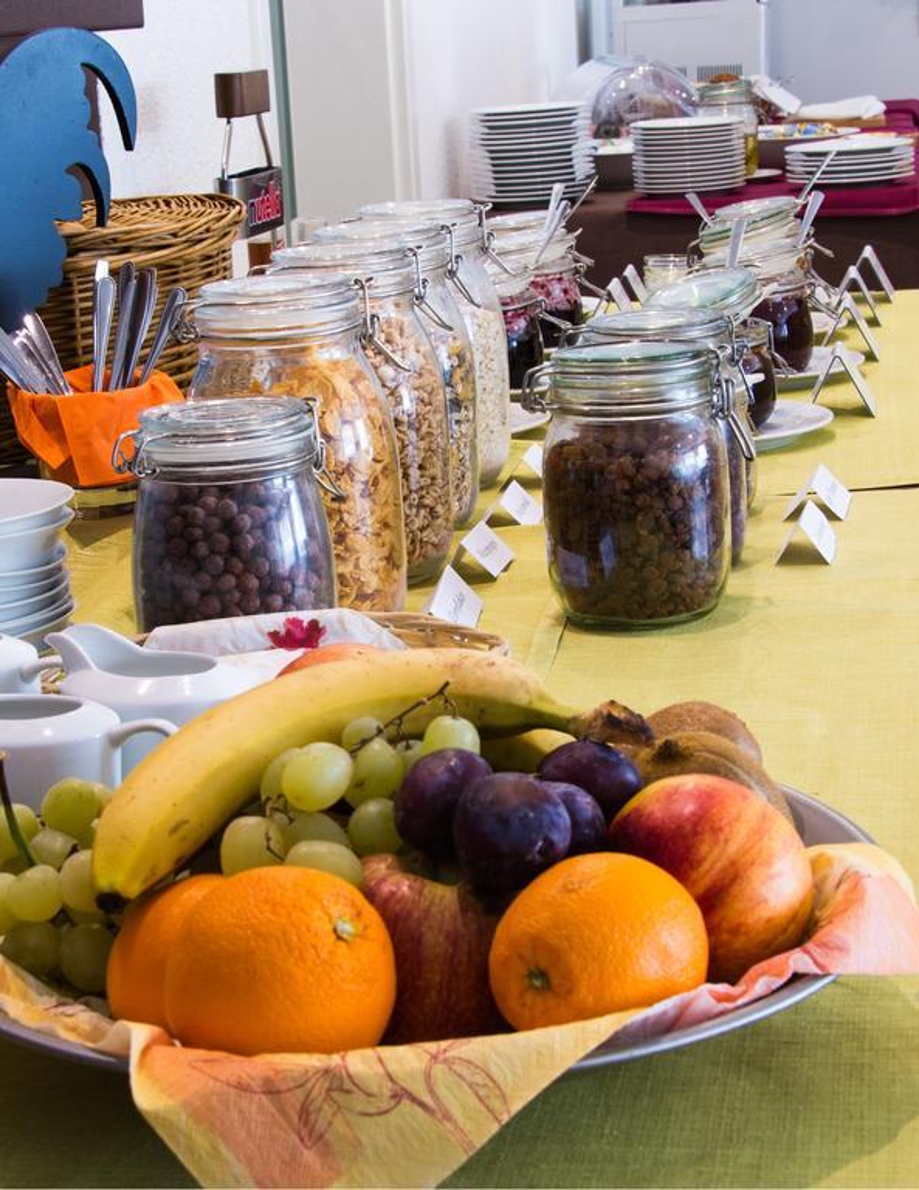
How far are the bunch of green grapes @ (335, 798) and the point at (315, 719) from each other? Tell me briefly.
Around 2.3 inches, point to point.
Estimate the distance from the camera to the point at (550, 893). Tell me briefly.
Around 33.1 inches.
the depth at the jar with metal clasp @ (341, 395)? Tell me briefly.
Depth: 52.1 inches.
